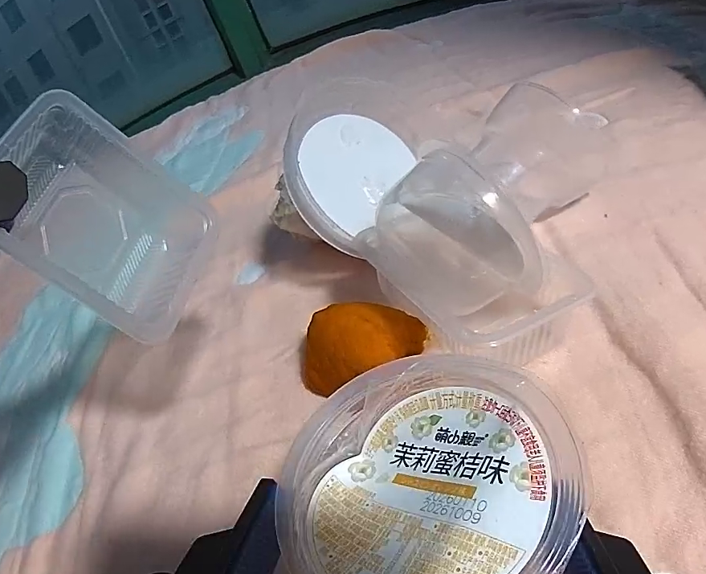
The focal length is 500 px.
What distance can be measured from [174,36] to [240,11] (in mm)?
104

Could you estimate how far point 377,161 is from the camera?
0.773 feet

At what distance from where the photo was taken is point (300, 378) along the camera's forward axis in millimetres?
205

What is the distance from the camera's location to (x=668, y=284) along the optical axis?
170 millimetres

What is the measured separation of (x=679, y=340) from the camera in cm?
15.0

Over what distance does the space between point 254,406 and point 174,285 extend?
0.064 meters

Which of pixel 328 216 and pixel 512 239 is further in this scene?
pixel 328 216

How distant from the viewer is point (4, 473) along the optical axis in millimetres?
244

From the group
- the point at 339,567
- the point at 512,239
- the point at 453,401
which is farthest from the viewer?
the point at 512,239

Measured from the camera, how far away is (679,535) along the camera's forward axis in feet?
0.344

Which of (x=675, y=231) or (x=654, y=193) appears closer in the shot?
(x=675, y=231)

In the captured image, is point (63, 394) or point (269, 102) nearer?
point (63, 394)

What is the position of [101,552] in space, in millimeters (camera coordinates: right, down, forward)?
(-116, 110, 175)

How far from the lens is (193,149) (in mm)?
496

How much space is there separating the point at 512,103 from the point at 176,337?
0.210 meters

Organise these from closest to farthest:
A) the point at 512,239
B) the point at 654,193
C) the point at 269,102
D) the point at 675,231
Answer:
the point at 512,239 → the point at 675,231 → the point at 654,193 → the point at 269,102

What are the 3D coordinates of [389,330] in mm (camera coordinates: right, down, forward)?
(13, 16, 183)

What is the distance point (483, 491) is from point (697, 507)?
3.13 inches

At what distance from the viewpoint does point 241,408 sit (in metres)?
0.205

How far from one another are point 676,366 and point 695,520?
0.057 metres

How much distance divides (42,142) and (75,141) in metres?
0.012

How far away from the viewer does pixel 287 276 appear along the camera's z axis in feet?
0.859

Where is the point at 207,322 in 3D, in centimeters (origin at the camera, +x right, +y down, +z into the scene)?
(-7.9, 1.7, 26.0)
